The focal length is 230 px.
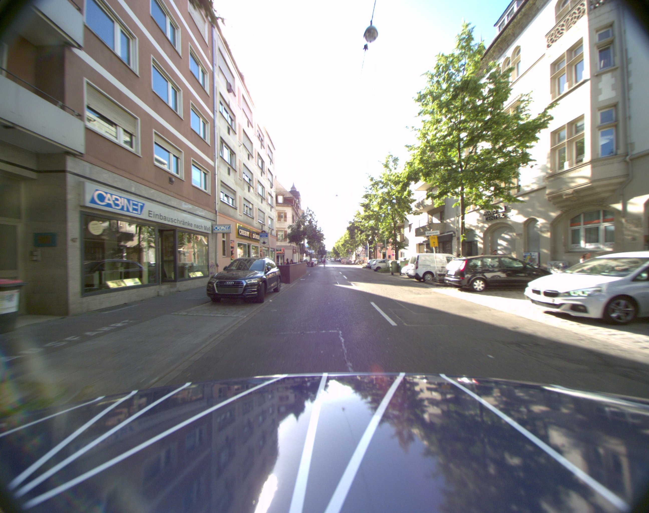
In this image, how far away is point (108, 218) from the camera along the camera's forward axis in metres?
6.98

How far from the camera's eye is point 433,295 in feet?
34.0

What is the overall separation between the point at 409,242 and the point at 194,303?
3190 centimetres

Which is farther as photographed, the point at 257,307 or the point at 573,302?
the point at 257,307

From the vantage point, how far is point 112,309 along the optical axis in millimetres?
7031

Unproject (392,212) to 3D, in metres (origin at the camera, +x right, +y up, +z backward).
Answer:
(6.87, 4.73, -23.31)

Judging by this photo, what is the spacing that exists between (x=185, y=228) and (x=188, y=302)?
153 inches

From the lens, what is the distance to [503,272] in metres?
9.76

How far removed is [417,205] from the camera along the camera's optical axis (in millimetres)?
27721

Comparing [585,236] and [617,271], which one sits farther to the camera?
[585,236]

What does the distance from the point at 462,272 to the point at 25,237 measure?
1421cm

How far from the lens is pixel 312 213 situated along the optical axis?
50.7 meters

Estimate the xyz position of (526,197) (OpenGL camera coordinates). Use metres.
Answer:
(12.48, 3.80, -14.14)

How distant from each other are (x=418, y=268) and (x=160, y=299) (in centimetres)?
1327

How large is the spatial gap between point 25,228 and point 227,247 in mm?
9985

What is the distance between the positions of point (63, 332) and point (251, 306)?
446 centimetres

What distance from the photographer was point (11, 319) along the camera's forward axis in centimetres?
458

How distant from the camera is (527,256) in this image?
46.3 ft

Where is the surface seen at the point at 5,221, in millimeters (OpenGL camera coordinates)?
(-7854, 928, -5580)

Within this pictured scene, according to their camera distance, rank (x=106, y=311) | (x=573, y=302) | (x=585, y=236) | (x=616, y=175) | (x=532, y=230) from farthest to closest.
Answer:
(x=532, y=230), (x=585, y=236), (x=616, y=175), (x=106, y=311), (x=573, y=302)

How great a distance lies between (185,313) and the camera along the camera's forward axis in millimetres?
6937

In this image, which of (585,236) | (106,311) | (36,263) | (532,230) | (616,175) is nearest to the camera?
(36,263)

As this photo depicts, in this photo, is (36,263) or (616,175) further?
(616,175)
